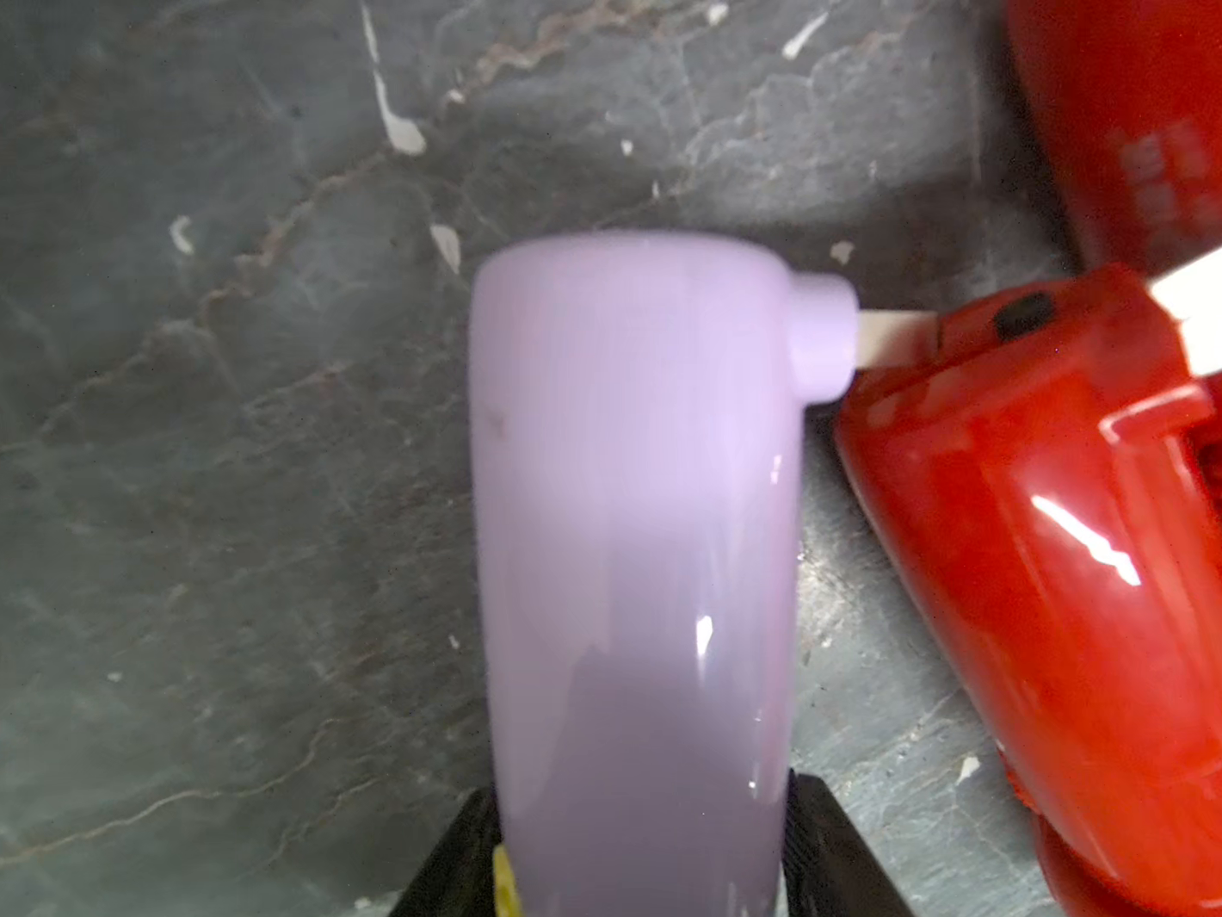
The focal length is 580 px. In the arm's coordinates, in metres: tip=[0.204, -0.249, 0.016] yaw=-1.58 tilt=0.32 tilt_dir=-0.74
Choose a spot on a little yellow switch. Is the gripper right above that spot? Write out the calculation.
Little yellow switch: at (509, 909)
Where the gripper would land: (645, 805)
Offset right in the image: about -0.021 m
Offset up in the image: about 0.008 m, ignoring height (the point only appears below the landing spot because of the viewpoint)
Image right, in the arm's axes = (cos(yaw), sin(yaw)) = (cos(-1.58), sin(-1.58)) = (-0.009, -1.000)
Image up, in the arm's axes = (-sin(yaw), cos(yaw)) = (1.000, -0.009)
Move = offset right * image right + offset up * image up = -0.021 * (-0.009, -1.000) + 0.008 * (1.000, -0.009) = (0.008, 0.021) m
Target = tip + move = (0.204, -0.249) + (0.008, 0.021) = (0.212, -0.228) m
Length of the move = sqrt(0.008^2 + 0.021^2) = 0.022 m
Lined up (within 0.02 m)? 0.022 >= 0.02, so no
